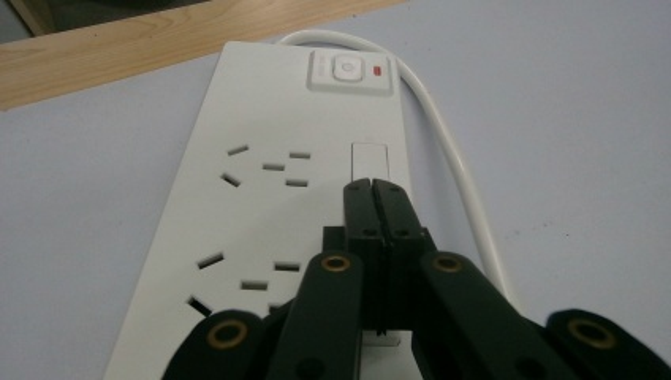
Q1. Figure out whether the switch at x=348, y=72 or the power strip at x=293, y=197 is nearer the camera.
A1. the power strip

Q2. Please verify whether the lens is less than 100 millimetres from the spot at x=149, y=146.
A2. no

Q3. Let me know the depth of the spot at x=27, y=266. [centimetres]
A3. 12.4 centimetres

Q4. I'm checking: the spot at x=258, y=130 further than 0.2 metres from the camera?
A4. no

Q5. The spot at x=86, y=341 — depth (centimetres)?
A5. 11.2 centimetres

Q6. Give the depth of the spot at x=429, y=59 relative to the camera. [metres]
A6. 0.213 metres

